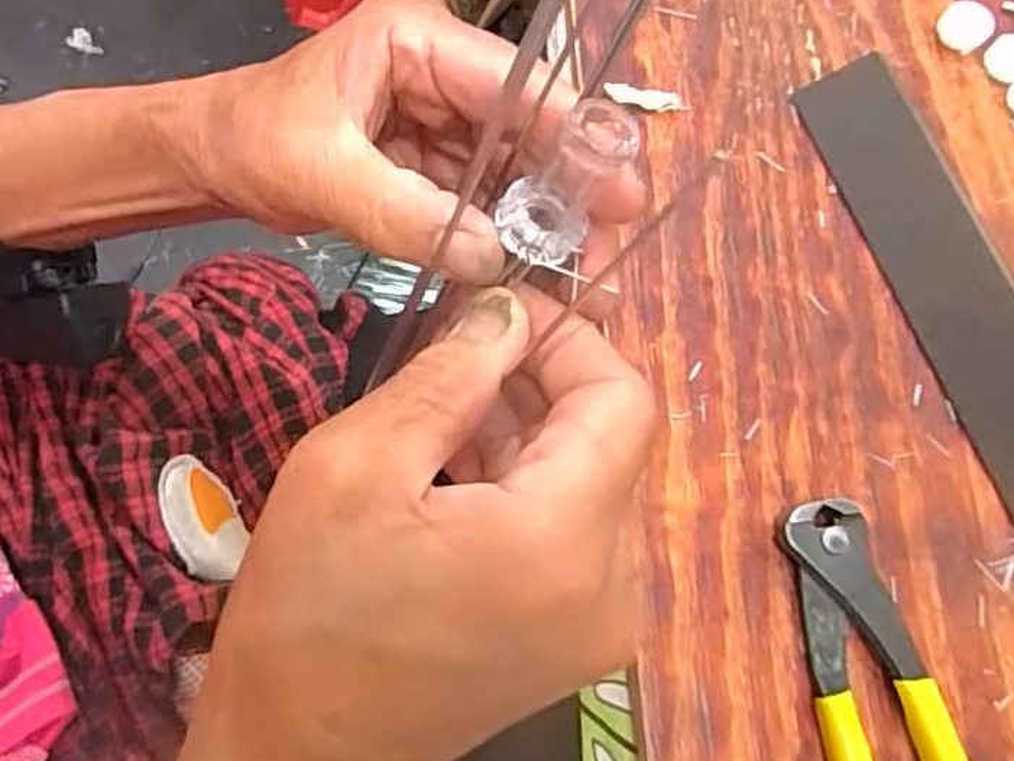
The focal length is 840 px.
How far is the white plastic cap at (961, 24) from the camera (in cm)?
39.2
